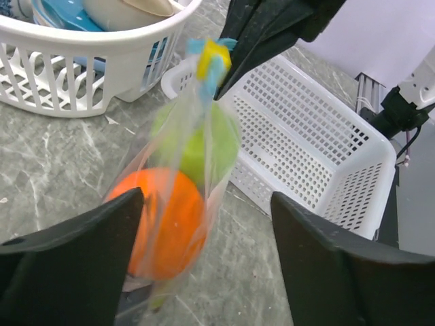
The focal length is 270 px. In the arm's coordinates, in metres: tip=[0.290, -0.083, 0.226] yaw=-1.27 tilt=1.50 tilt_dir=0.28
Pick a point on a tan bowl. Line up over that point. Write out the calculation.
Tan bowl: pixel (130, 11)
Spot straight below the gripper: (190, 221)
Gap right in the image ≈ -0.100 m
Gap up in the image ≈ 0.321 m
Image right, in the arm's axes = (cos(yaw), sin(yaw)) = (cos(-1.27), sin(-1.27)) = (0.296, -0.955)
Image up, in the arm's axes = (-sin(yaw), cos(yaw)) = (0.955, 0.296)
Move = gap right × image right + gap up × image up = -0.100 × (0.296, -0.955) + 0.321 × (0.955, 0.296) = (0.277, 0.191) m
New position = tip + move = (0.290, -0.083) + (0.277, 0.191) = (0.567, 0.108) m
Distance to move = √(0.277² + 0.191²) = 0.336 m
Lined up already (within 0.02 m)? 0.336 ≥ 0.02, so no
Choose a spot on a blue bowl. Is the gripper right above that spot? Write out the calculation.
Blue bowl: pixel (62, 11)
Spot straight below the gripper: (190, 221)
Gap right in the image ≈ -0.194 m
Gap up in the image ≈ 0.323 m
Image right, in the arm's axes = (cos(yaw), sin(yaw)) = (cos(-1.27), sin(-1.27)) = (0.296, -0.955)
Image up, in the arm's axes = (-sin(yaw), cos(yaw)) = (0.955, 0.296)
Move = gap right × image right + gap up × image up = -0.194 × (0.296, -0.955) + 0.323 × (0.955, 0.296) = (0.251, 0.281) m
New position = tip + move = (0.290, -0.083) + (0.251, 0.281) = (0.541, 0.198) m
Distance to move = √(0.251² + 0.281²) = 0.377 m
Lined up (within 0.02 m)? 0.377 ≥ 0.02, so no
